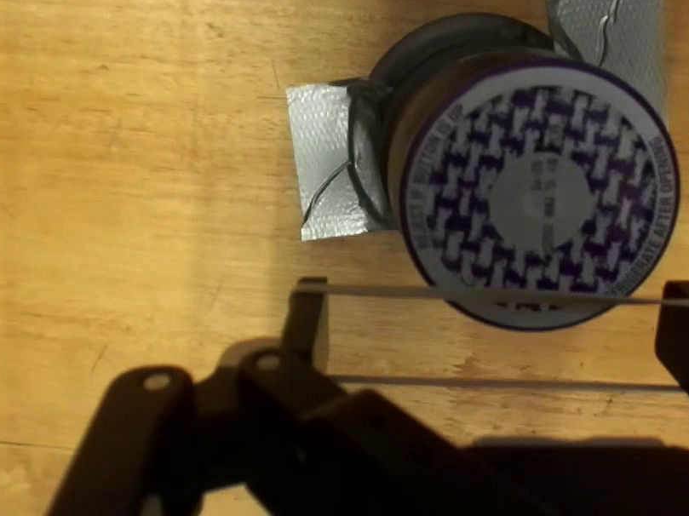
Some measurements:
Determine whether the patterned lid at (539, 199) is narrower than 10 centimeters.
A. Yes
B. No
A. Yes

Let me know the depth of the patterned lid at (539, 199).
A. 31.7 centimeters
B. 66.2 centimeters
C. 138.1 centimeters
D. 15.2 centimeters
D. 15.2 centimeters

